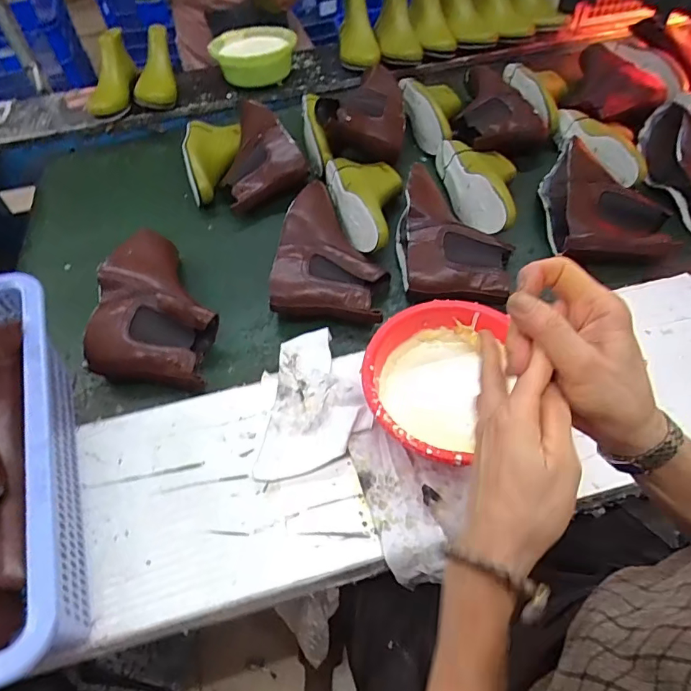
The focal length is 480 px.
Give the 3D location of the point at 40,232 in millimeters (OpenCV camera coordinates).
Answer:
(-554, -205, 871)

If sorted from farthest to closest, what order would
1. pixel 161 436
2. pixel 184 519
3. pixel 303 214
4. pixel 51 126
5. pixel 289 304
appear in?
pixel 51 126 → pixel 303 214 → pixel 289 304 → pixel 161 436 → pixel 184 519

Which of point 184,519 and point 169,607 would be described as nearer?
point 169,607

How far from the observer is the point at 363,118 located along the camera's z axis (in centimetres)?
83.3

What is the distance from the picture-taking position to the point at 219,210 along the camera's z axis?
2.880 feet

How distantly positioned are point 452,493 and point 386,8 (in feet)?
3.65

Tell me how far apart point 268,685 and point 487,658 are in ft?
3.23

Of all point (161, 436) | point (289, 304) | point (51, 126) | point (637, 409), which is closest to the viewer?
point (637, 409)

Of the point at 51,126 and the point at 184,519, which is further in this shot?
the point at 51,126

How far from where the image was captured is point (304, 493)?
50.5cm

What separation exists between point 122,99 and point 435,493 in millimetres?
1036

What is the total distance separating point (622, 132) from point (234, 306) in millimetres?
770

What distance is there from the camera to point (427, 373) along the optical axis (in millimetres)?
558

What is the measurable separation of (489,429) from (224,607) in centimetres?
31.7

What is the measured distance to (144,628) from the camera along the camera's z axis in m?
0.44

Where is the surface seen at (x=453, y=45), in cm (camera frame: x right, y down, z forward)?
(24.6, -68.1, 109.0)

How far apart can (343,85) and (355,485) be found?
0.94 meters

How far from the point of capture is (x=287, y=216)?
28.42 inches

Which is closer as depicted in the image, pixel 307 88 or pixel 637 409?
pixel 637 409

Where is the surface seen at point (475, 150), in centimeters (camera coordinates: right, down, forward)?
(22.8, -34.4, 84.6)

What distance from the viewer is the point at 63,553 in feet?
1.36

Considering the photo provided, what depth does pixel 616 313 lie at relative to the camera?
0.31 metres

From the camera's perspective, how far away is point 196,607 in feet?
1.47
